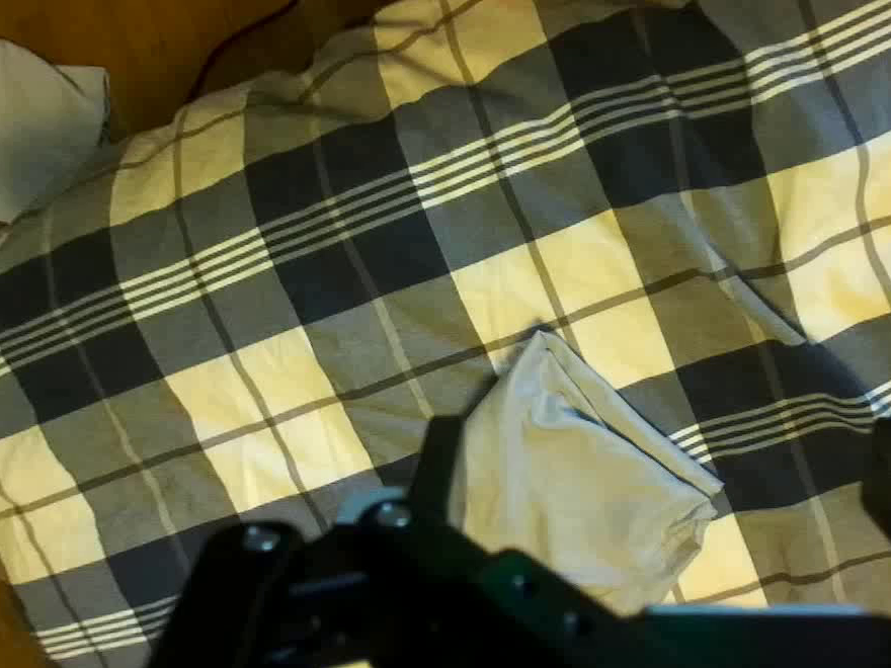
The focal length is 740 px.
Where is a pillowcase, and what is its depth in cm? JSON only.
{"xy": [596, 496], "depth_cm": 69.8}
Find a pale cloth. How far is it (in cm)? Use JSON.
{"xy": [35, 126], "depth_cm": 129.7}
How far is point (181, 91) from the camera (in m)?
1.236
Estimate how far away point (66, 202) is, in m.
0.765
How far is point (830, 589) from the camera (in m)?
0.706
